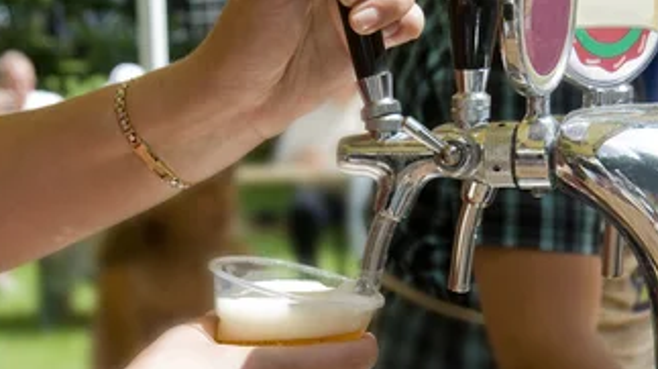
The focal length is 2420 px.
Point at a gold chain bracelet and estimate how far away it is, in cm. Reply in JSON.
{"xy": [141, 145], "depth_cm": 130.1}
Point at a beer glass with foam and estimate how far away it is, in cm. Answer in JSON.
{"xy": [278, 323], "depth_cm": 107.5}
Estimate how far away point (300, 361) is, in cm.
104.8
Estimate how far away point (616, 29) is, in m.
1.099
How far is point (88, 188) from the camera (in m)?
1.314
